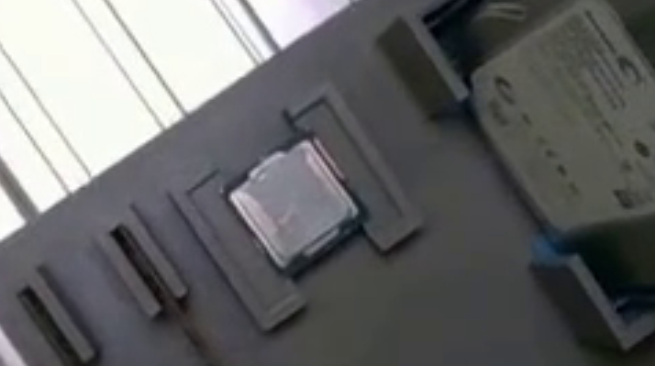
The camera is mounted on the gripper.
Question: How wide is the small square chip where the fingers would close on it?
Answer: 3.4 cm.

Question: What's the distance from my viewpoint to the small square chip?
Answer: 35.8 cm.

